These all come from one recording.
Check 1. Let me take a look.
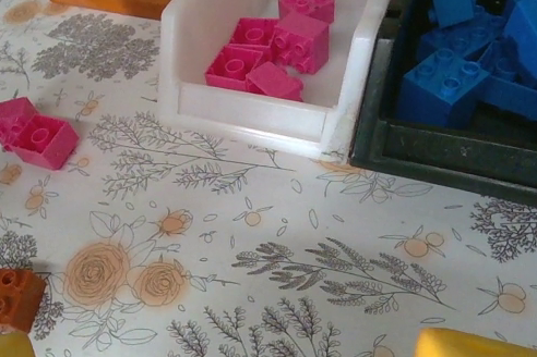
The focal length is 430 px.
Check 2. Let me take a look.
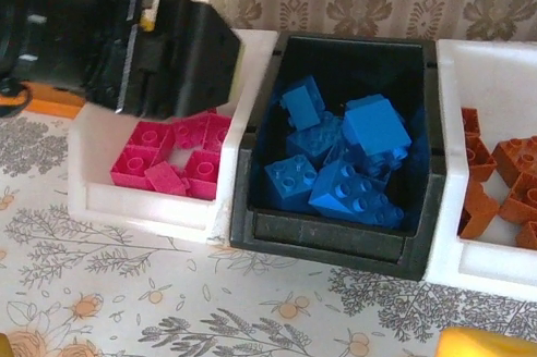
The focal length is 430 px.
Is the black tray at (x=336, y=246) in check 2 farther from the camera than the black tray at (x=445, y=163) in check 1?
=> Yes.
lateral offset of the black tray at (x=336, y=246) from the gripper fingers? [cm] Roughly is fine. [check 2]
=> Right 7 centimeters.
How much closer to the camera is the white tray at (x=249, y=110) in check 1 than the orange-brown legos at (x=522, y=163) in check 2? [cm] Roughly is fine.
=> 6 centimeters.
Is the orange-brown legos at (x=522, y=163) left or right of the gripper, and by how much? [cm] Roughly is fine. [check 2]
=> Right 22 centimeters.
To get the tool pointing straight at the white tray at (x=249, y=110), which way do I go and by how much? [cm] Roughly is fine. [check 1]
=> Right 2 centimeters / up 1 centimeter.
